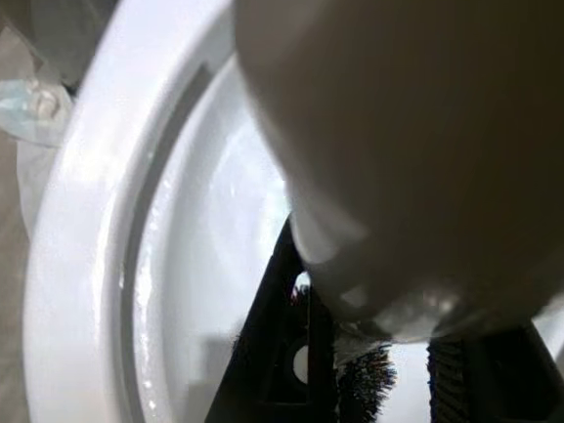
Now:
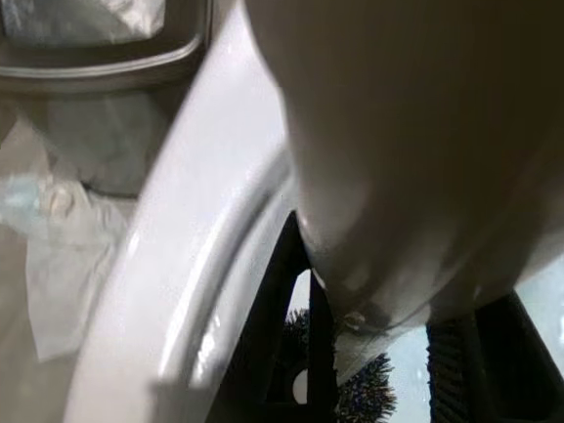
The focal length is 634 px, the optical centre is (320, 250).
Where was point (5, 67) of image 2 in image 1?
out of view
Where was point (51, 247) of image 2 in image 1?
[39, 147]
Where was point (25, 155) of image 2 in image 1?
[13, 61]
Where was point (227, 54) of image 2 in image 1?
out of view
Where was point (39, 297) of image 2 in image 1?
[30, 193]
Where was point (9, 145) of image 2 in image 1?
out of view
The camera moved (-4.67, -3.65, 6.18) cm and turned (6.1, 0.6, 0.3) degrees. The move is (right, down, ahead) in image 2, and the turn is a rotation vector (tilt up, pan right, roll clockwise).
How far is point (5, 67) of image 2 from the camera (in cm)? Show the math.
In image 1: out of view, so can't triangulate
Estimated depth ~ 41.4 cm
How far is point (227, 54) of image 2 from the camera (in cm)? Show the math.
In image 1: out of view, so can't triangulate
Estimated depth ~ 29.6 cm
